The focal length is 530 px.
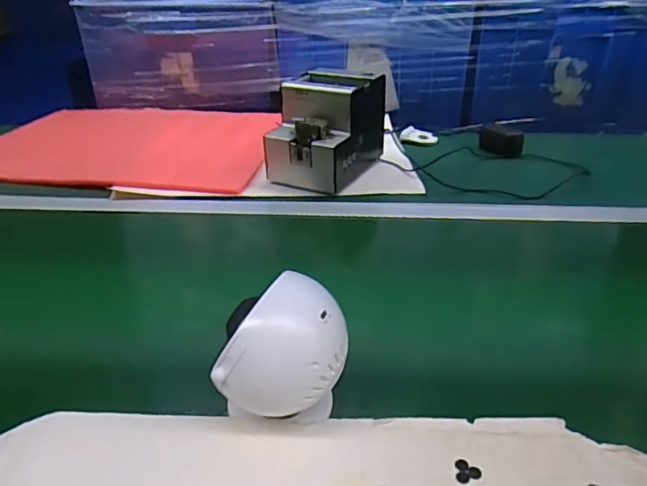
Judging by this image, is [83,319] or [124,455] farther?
[83,319]

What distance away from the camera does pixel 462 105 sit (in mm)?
1166

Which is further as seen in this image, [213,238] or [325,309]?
[213,238]

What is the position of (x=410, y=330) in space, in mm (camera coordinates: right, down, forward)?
(223, 224, 1361)

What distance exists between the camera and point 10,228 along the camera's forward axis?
48.12 inches

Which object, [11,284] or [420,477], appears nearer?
[420,477]

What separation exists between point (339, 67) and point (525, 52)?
0.387 m

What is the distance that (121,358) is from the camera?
1.396m

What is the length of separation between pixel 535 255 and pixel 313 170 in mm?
732

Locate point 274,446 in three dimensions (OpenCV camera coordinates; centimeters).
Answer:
(-3.8, 15.6, 40.5)

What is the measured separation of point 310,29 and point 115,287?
81.4 centimetres

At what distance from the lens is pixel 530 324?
1311 millimetres

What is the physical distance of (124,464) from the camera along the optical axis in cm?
39.0

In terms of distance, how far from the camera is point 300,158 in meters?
0.797

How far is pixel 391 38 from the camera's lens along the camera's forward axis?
1.092 metres

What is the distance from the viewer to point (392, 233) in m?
1.293

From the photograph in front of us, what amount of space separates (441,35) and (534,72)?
218mm

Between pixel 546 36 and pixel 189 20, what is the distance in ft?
2.393

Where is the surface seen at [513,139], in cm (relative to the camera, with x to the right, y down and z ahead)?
(34.1, -18.6, 95.2)

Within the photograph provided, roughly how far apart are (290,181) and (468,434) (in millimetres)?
505

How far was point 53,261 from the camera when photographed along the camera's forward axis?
4.255 ft

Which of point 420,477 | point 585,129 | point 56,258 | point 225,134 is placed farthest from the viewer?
point 56,258

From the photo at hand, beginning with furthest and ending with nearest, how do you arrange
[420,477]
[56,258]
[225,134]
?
[56,258] → [225,134] → [420,477]
